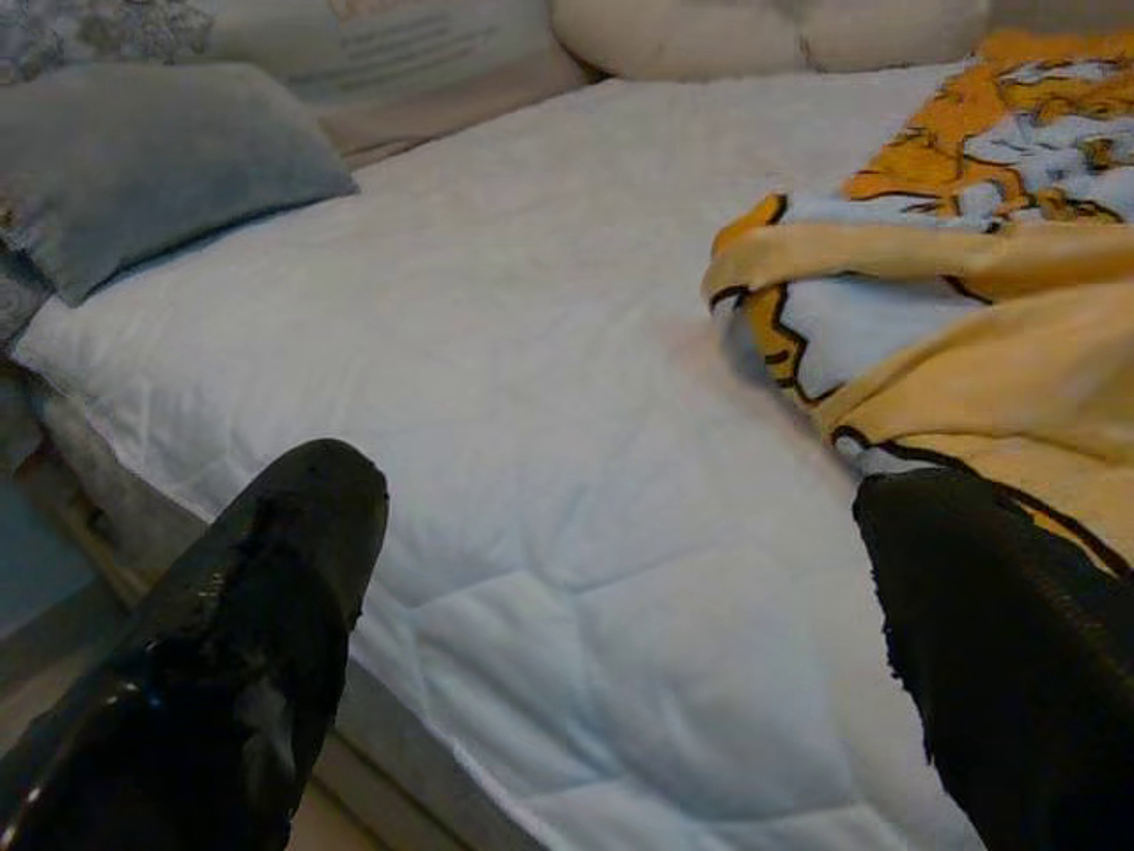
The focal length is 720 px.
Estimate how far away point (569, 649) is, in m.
0.347
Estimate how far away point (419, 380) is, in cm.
51.7
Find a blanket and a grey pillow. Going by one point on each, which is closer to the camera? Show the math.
Blanket: at (939, 309), depth: about 36.1 cm
Grey pillow: at (144, 194), depth: about 79.5 cm
Comparison: 36.1 < 79.5
Closer to the camera: blanket
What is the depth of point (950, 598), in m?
0.079
